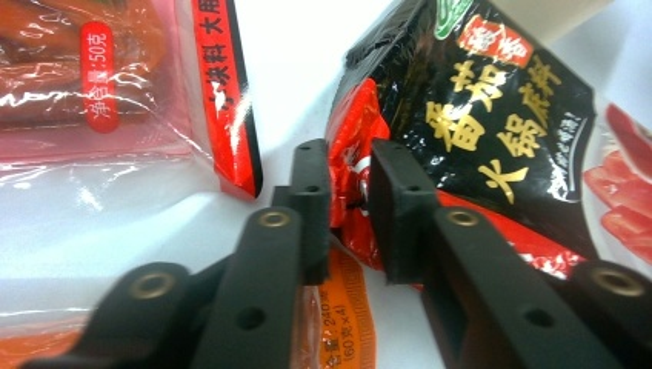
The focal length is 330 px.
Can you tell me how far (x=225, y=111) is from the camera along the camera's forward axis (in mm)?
102

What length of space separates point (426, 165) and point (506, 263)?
0.059m

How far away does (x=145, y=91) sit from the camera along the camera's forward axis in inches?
3.59

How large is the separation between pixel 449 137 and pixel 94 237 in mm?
118

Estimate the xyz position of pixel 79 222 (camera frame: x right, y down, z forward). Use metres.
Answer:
(-0.068, 0.010, 0.091)

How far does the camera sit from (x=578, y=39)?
22.8 cm

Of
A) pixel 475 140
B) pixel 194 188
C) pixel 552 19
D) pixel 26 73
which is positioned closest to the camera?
pixel 26 73

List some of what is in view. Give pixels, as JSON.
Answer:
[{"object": "clear red packet", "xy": [116, 93]}]

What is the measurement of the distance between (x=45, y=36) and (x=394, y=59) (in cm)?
9.7

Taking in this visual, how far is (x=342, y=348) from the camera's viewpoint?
0.301ft

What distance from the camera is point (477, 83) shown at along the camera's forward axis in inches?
5.50

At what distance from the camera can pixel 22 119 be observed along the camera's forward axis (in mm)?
81

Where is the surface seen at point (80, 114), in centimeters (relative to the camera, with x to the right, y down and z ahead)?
(-6.2, -1.8, 8.4)

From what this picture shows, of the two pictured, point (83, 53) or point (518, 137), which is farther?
point (518, 137)

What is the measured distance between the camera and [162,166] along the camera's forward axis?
0.331 ft

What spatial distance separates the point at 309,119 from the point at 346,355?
83 millimetres

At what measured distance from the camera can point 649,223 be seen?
12.4 cm

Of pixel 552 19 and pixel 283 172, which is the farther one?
pixel 552 19
